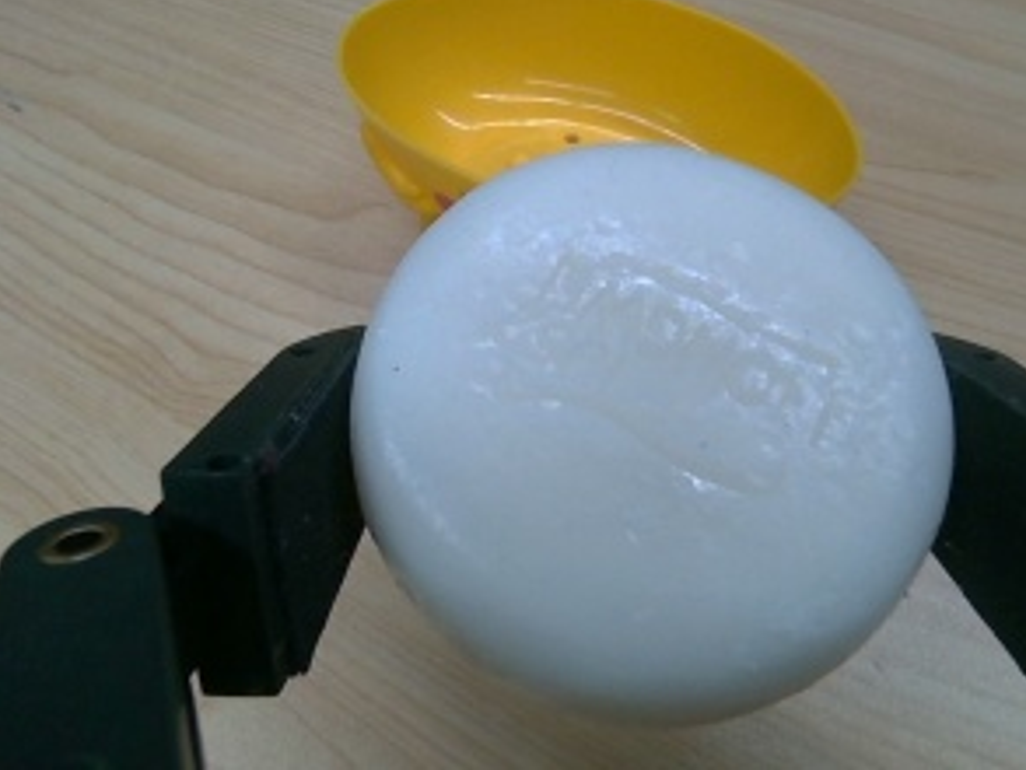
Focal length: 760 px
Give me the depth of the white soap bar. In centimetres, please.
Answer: 7.4
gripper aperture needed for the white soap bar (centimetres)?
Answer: 6.1
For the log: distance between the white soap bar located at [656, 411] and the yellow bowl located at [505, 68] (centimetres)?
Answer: 16.4
